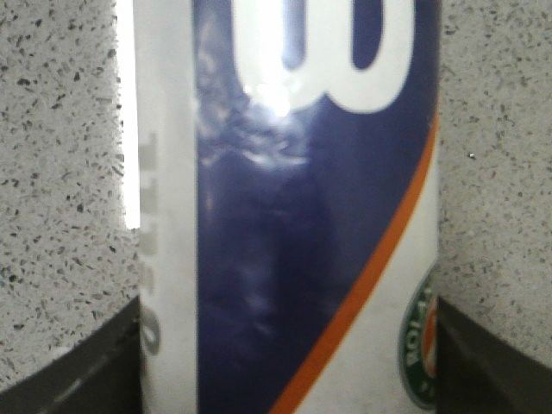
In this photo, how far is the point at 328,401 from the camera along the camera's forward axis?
0.07m

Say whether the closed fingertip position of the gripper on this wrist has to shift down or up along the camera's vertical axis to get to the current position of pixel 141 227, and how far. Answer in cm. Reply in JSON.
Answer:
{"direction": "up", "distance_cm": 2.7}

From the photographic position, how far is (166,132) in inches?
2.64

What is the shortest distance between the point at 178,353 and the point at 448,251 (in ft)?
0.42

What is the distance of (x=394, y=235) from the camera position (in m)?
0.07

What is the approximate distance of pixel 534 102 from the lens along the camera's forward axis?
164 mm

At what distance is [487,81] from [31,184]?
0.554 ft

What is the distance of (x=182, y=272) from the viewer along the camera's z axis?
0.219 feet

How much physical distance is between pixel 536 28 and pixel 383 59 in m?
0.13

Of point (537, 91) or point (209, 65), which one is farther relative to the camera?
point (537, 91)

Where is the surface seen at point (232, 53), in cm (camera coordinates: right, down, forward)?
(-0.6, -2.1, 6.3)

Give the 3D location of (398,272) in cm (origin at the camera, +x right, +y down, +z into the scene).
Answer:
(2.0, 1.2, 6.7)

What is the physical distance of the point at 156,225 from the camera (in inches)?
2.72

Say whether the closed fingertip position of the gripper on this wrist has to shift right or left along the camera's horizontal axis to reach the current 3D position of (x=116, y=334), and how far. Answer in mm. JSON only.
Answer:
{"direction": "left", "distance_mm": 31}

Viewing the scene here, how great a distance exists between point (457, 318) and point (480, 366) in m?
0.01

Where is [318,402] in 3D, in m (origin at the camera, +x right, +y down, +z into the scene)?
(0.007, 0.031, 0.065)

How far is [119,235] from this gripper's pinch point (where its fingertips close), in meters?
0.07

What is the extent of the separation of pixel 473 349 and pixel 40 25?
156mm

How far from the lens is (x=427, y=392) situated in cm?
6.6

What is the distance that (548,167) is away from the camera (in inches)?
6.55

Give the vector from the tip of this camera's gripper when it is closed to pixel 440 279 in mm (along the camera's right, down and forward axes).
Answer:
(62, 0, 49)

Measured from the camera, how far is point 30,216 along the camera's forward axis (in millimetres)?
148

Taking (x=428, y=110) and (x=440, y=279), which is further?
(x=440, y=279)

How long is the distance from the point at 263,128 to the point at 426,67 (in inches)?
1.13

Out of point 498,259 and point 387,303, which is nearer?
point 387,303
